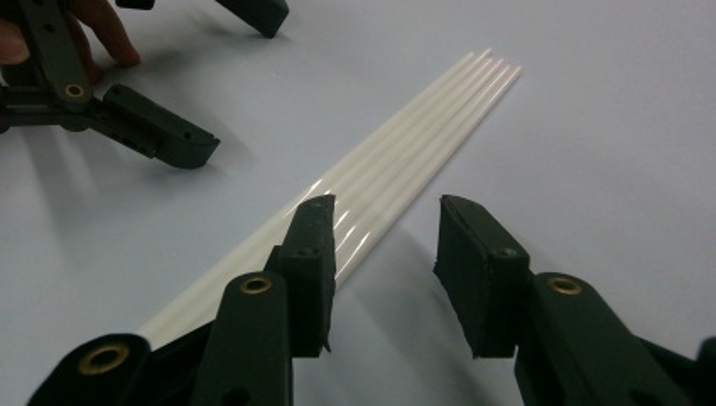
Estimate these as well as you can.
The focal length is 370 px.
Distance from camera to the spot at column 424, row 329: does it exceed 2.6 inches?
Yes
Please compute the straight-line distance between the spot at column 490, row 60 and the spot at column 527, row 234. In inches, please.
3.5
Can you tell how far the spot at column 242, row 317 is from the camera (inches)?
2.4
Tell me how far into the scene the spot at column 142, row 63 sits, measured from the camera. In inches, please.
8.2
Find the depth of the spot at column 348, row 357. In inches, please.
4.2
